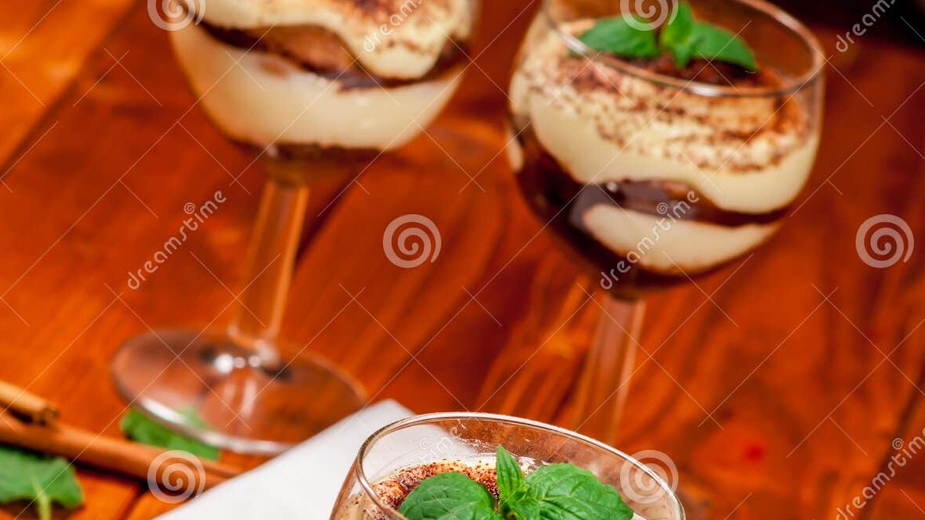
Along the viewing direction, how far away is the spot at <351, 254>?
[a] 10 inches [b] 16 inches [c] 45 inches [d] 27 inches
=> [d]
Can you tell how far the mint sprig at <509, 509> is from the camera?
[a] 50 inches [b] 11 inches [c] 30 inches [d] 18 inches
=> [d]
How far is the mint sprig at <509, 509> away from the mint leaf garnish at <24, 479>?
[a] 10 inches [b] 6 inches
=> [b]
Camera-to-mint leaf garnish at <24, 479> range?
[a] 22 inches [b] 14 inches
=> [a]
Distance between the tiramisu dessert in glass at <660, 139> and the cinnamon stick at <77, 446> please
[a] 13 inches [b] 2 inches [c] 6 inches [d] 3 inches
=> [c]
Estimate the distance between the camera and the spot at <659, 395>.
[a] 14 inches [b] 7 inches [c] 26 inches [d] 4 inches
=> [c]
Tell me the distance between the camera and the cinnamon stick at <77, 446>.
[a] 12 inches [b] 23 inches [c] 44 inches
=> [b]
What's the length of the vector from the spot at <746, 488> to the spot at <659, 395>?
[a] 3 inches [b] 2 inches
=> [b]
